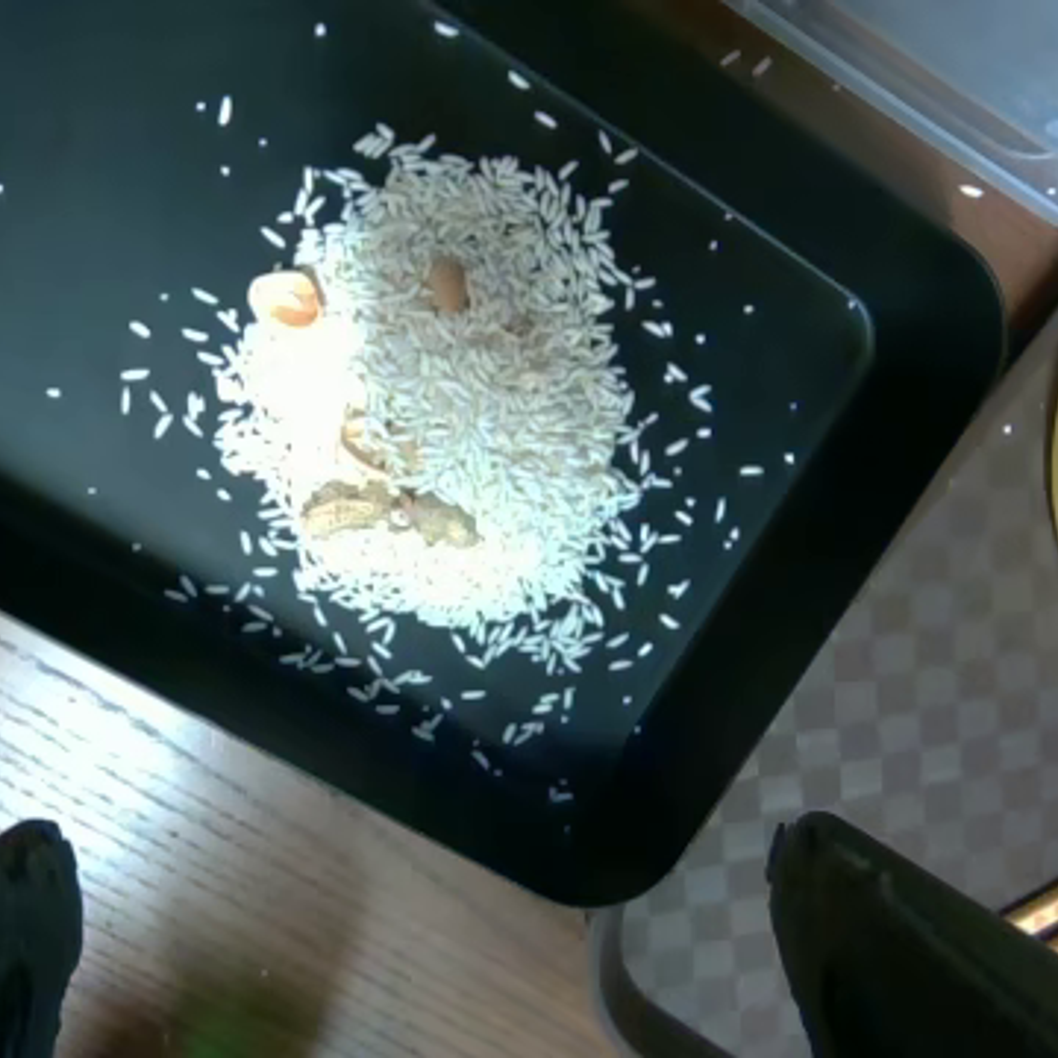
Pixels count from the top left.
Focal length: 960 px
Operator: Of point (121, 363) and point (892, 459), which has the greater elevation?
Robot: Point (892, 459).
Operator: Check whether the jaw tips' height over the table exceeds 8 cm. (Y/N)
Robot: Y.
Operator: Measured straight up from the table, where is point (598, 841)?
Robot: 1.7 cm.
